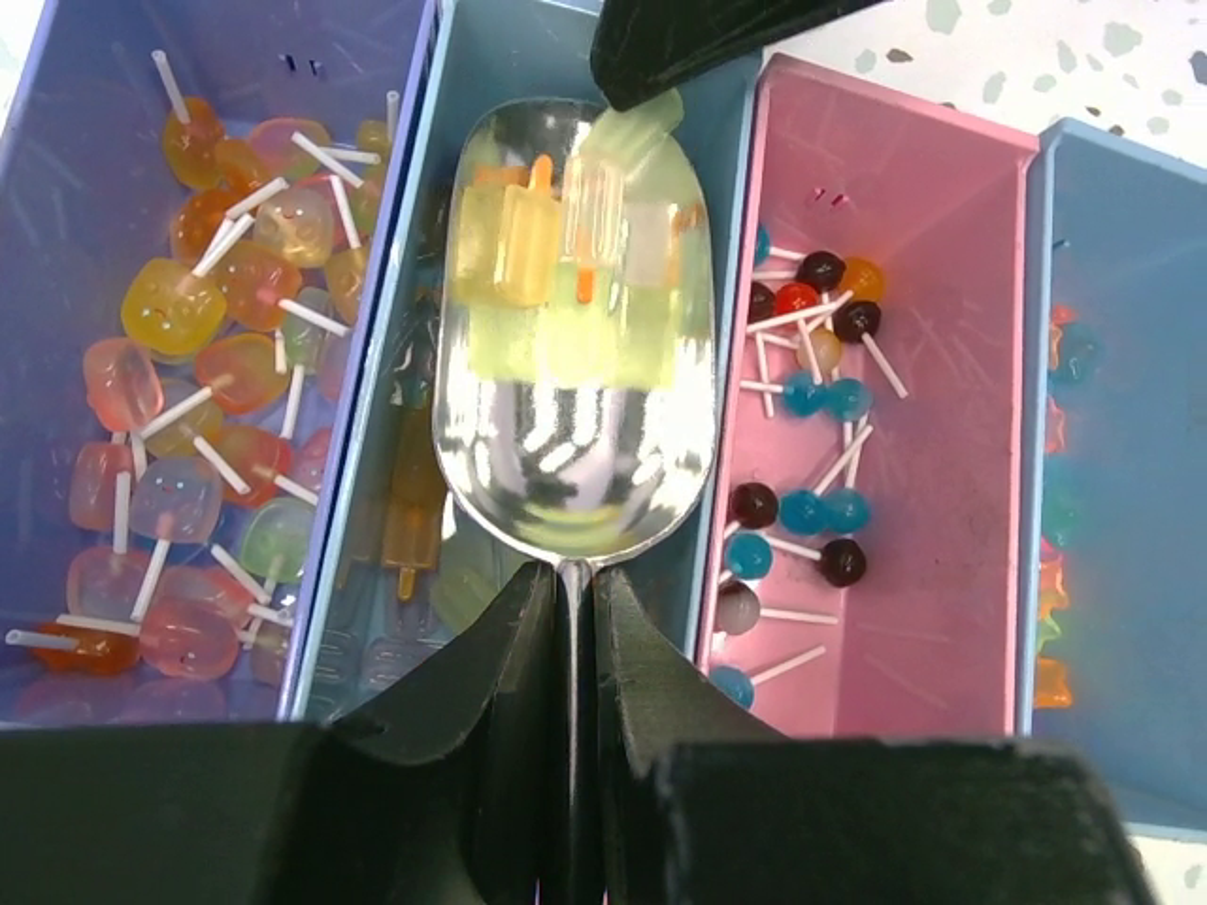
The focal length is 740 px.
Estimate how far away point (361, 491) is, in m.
0.160
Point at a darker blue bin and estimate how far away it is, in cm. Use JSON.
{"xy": [1121, 474], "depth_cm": 23.7}
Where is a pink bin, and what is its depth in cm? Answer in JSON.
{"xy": [926, 283], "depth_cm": 22.1}
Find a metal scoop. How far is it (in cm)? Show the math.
Position in the image: (566, 434)
Edge pixels: (458, 503), (698, 497)
Size in pixels = √((698 - 458)² + (503 - 497)²) = 240 px
Physical size ≈ 4.5 cm
Depth = focal length × physical size / size in pixels = 740 × 4.5 / 240 = 13.9 cm
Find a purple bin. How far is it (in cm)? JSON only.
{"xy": [57, 114], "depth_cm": 15.5}
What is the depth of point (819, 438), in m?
0.233
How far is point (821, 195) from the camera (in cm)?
21.6
